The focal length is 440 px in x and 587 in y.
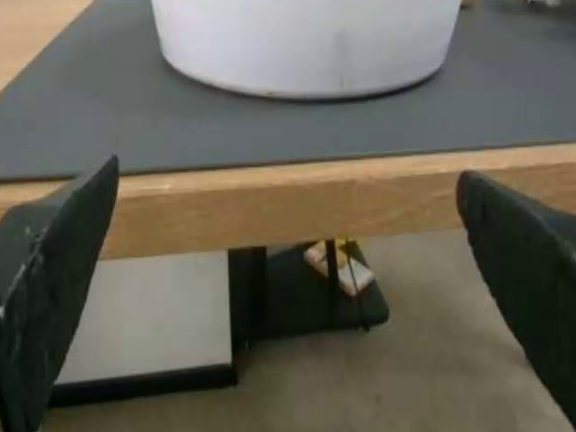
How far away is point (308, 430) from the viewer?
3.462 feet

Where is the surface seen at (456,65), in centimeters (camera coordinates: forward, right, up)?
(29.0, 10.9, 7.4)

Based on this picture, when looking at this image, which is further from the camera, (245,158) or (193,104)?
(193,104)

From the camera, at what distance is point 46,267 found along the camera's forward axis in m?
0.087

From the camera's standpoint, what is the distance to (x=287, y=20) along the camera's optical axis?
0.686 ft

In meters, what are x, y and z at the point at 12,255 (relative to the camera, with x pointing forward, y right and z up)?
(0.082, -0.054, -0.006)

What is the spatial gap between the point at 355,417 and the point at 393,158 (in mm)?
973

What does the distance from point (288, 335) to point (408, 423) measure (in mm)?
341

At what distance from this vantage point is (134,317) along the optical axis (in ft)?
3.304

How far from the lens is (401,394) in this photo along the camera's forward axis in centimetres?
114.2

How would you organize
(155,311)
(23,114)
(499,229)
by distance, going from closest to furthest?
(499,229) → (23,114) → (155,311)

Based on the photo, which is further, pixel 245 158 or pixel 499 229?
pixel 245 158

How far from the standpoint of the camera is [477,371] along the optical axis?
3.970ft

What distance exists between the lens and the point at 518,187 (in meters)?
0.203

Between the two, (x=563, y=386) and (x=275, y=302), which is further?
(x=275, y=302)

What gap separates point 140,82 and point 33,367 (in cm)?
20.0

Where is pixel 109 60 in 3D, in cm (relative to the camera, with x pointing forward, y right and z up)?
(29.4, -12.5, 8.3)

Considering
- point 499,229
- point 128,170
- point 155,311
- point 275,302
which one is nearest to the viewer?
point 499,229

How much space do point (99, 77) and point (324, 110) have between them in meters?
0.146

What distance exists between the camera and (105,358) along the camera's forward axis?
3.390 ft

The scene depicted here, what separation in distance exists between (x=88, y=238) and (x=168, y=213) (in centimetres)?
7.6

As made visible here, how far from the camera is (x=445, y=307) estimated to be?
1.372 meters
